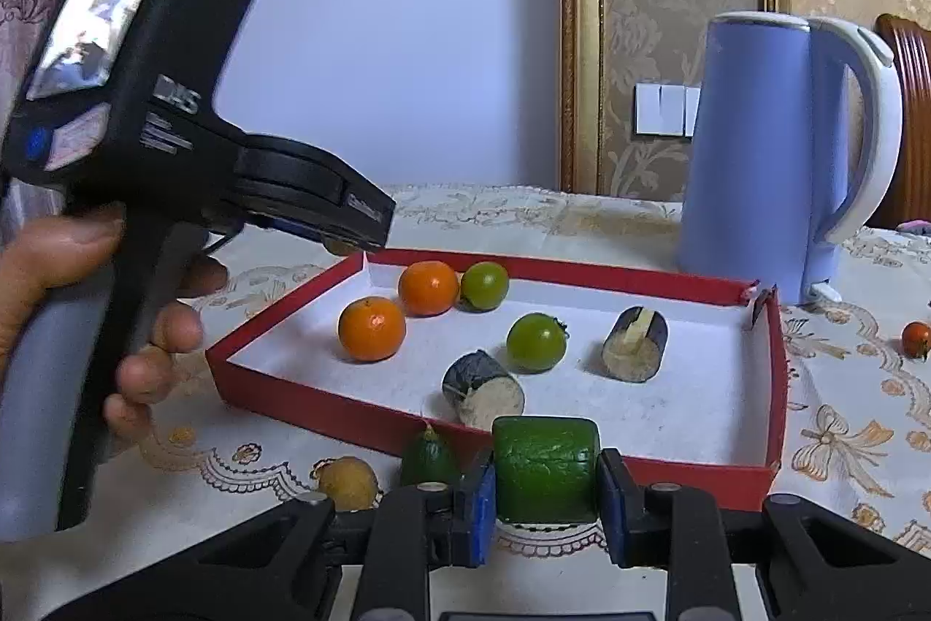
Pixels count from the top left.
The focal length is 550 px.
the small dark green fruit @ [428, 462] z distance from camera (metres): 0.22
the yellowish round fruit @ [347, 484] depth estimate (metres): 0.22
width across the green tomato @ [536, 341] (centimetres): 4
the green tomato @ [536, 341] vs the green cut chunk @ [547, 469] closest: green cut chunk
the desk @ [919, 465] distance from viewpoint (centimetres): 24
